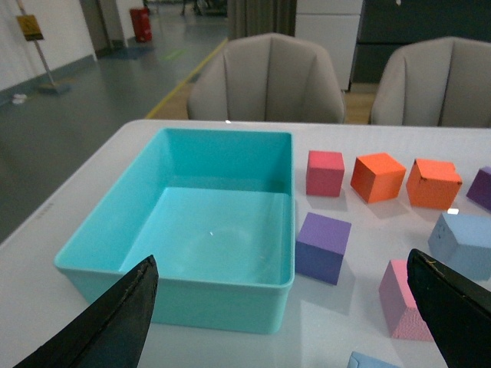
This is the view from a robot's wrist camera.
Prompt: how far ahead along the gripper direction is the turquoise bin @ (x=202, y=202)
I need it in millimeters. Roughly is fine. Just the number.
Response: 372

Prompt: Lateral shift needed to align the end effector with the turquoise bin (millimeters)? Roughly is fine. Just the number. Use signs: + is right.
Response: -83

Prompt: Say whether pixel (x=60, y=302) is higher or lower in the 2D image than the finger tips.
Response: lower

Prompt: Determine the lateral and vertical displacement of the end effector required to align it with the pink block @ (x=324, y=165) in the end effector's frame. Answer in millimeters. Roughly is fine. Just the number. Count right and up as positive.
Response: +125, -154

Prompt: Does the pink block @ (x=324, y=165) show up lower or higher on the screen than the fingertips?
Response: higher

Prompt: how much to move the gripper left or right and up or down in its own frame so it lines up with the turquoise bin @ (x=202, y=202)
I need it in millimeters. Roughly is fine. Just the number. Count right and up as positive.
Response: -83, -219

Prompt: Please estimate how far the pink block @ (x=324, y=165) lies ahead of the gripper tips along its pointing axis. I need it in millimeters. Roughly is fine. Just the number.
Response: 387

